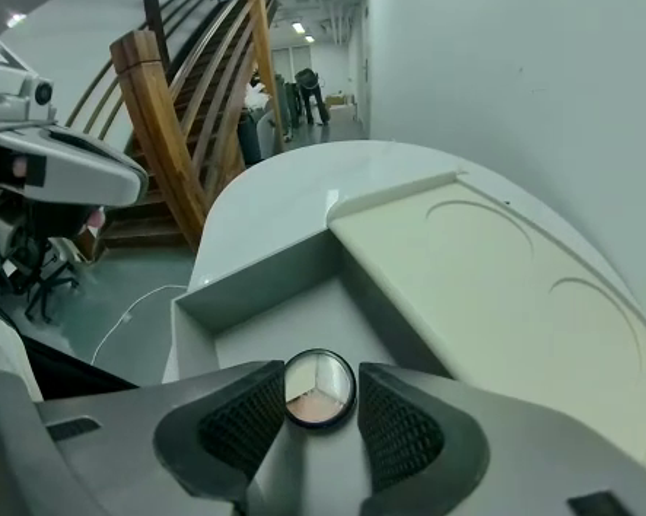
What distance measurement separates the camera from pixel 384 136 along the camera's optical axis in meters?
1.768

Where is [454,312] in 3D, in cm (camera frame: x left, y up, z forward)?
(-6.6, -2.7, 10.1)

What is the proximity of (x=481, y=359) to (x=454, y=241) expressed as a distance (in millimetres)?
81

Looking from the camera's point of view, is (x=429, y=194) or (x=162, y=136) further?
(x=162, y=136)

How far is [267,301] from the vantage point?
17.8 centimetres

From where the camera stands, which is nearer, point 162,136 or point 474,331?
point 474,331

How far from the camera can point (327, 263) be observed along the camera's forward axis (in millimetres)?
184

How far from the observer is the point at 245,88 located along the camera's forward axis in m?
1.820

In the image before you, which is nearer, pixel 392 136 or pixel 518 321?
pixel 518 321

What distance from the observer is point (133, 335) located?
44.17 inches

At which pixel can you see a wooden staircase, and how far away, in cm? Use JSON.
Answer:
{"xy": [181, 95], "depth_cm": 105.9}

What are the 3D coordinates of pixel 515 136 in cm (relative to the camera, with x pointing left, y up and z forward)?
(-43.2, 27.5, 36.8)

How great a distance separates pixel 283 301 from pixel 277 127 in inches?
111.21

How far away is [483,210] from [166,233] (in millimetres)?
1916

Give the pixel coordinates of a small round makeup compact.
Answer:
(320, 392)

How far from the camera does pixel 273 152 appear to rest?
2.411m

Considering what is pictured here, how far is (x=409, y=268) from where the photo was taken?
124 millimetres

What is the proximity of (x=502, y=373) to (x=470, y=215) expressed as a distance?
12.4cm

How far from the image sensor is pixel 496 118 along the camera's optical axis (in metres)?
0.418
